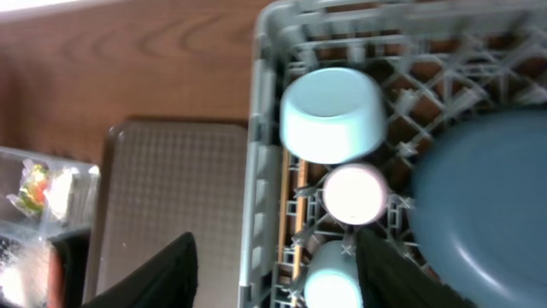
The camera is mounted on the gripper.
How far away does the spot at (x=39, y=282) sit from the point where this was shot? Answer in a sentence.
The distance between the lens and the spot at (x=39, y=282) is 20.7 in.
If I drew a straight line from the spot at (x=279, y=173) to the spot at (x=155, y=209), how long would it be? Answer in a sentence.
The real-world distance between the spot at (x=279, y=173) and the spot at (x=155, y=209) is approximately 9.2 in.
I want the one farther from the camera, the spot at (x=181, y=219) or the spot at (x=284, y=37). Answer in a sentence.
Between the spot at (x=181, y=219) and the spot at (x=284, y=37), the object deeper in the scene is the spot at (x=181, y=219).
